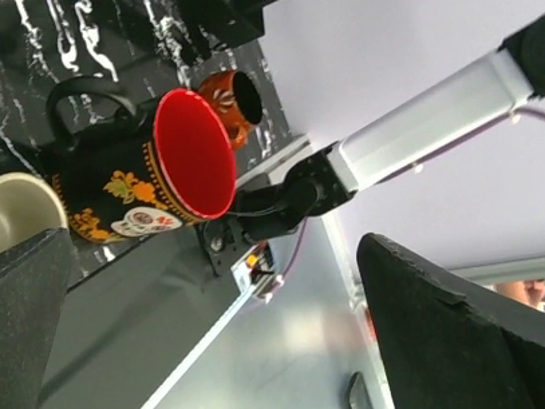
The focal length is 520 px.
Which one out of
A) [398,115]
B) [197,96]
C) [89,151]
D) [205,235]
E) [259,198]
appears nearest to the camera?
[89,151]

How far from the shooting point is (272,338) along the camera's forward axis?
65.7cm

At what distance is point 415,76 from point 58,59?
56.4cm

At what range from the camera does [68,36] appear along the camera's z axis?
1.492 feet

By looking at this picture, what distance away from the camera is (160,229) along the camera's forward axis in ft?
1.331

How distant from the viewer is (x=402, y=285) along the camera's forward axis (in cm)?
12.1

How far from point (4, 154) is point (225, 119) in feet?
0.897

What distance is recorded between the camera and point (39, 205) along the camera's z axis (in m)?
0.339

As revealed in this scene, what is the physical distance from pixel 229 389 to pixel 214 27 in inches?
16.86

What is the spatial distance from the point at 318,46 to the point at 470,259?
43.1 centimetres

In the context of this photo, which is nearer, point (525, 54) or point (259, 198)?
point (525, 54)

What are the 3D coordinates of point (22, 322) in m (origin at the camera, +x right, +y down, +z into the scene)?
(-0.054, 0.026, 0.109)

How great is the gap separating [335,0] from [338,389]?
596 mm

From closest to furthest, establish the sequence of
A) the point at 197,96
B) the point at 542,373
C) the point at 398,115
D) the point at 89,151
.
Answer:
the point at 542,373 → the point at 89,151 → the point at 197,96 → the point at 398,115

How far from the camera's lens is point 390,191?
899 mm

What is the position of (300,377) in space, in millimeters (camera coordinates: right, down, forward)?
(35, 227, 703)

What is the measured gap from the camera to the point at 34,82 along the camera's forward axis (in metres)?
0.409

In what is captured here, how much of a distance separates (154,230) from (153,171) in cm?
6.9

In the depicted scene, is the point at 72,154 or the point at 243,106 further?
the point at 243,106

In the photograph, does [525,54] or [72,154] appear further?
[525,54]

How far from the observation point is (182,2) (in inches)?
23.12

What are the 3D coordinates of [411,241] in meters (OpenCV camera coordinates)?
(0.234, 0.062, 0.917)

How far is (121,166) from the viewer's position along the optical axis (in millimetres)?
369
